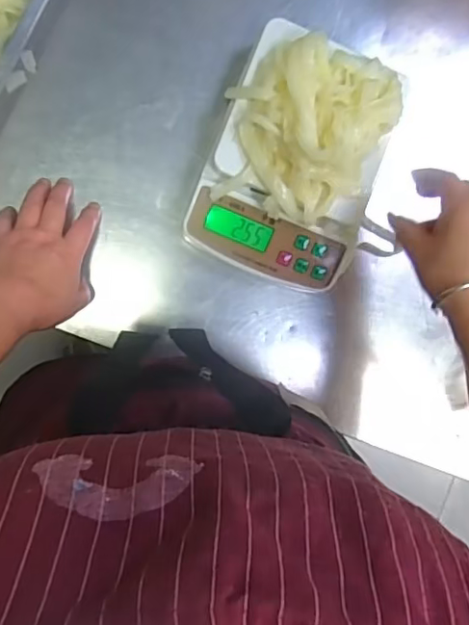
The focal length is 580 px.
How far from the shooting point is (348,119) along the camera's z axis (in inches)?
19.37

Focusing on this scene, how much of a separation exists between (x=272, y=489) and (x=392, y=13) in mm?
534

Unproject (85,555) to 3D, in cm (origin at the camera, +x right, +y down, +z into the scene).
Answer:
(-5.3, 8.7, 20.2)

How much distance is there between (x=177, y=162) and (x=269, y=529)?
1.373ft

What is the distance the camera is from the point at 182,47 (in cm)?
55.6

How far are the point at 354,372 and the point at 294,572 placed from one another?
437mm

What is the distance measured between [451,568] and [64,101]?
499mm

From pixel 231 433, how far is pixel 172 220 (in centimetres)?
31.3

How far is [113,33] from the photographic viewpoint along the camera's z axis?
54.7 centimetres

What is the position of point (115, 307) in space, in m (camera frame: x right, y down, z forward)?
(-0.119, -0.005, 0.567)

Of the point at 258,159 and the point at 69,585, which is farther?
the point at 258,159

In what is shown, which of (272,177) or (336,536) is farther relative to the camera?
(272,177)

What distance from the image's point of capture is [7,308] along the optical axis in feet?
1.41

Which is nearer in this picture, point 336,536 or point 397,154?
point 336,536

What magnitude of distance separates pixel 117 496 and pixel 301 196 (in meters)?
0.36

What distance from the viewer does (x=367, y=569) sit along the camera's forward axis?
0.21 m

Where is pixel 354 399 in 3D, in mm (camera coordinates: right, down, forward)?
(129, 93, 627)

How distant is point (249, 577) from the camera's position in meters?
0.19

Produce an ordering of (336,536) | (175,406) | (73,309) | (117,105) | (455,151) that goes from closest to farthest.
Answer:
(336,536)
(175,406)
(73,309)
(117,105)
(455,151)

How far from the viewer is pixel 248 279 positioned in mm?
568

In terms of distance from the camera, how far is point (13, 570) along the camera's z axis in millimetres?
192

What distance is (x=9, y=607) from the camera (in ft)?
0.60

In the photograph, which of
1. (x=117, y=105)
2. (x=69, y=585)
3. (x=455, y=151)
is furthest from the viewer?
(x=455, y=151)
